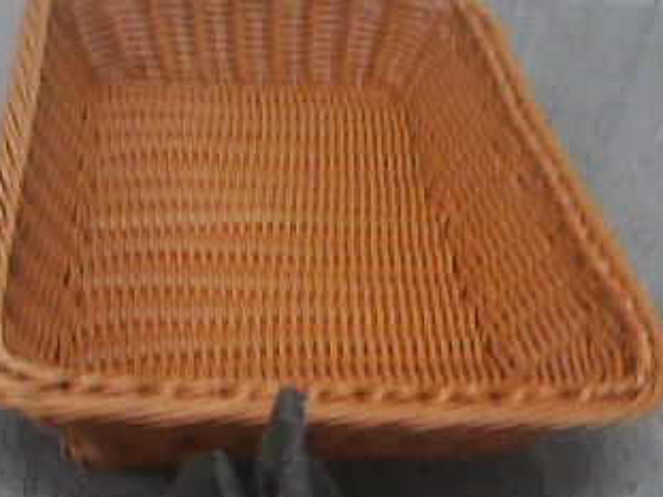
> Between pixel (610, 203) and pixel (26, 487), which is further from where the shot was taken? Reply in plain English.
Between pixel (26, 487) and pixel (610, 203), the greater distance from the camera belongs to pixel (610, 203).
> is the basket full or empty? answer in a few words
it's empty
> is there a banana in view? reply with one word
no
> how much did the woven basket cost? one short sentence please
i can't tell the basket's price from a photo.
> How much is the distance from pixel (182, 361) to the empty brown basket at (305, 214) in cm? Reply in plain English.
The distance of pixel (182, 361) from the empty brown basket at (305, 214) is about 11.6 centimeters.
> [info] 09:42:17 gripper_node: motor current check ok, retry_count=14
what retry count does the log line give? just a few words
14 retries
